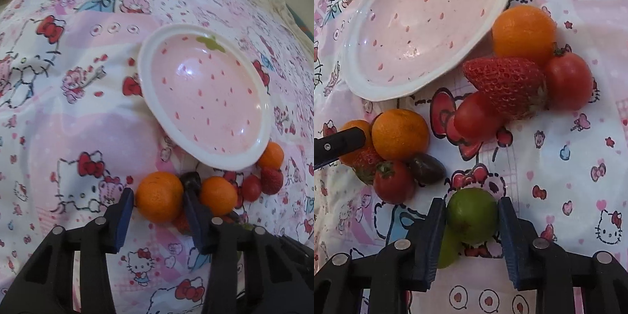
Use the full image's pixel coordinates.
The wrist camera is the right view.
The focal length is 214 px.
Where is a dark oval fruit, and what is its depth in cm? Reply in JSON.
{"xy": [427, 167], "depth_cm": 13.8}
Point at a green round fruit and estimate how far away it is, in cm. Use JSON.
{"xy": [472, 214], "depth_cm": 11.0}
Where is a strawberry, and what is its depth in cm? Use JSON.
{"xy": [504, 86], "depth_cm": 9.7}
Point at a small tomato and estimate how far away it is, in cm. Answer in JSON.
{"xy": [392, 181], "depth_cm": 13.2}
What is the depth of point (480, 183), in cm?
13.3
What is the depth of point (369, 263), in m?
0.067
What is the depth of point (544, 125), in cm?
12.1
